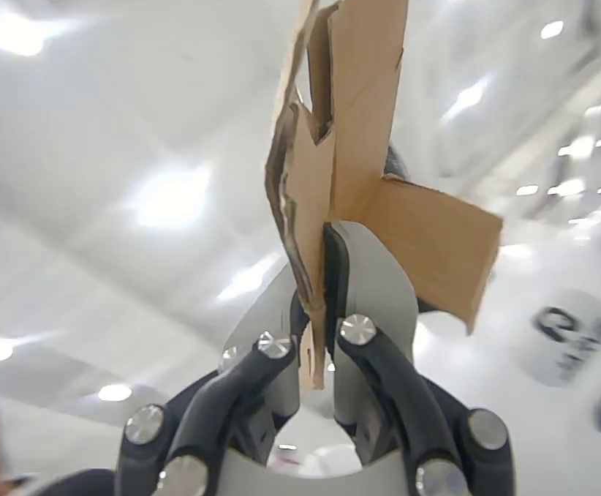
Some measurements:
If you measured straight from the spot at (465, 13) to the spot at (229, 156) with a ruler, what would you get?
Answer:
3.48 meters
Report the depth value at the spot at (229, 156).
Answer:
4.58 meters
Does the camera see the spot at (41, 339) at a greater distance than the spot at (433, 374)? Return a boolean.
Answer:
True
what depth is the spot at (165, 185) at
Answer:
4.36 meters
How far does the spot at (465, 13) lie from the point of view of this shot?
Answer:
4.27 meters
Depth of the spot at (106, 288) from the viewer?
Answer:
4.47 meters
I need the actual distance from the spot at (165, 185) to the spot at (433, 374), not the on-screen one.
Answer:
4.47 meters
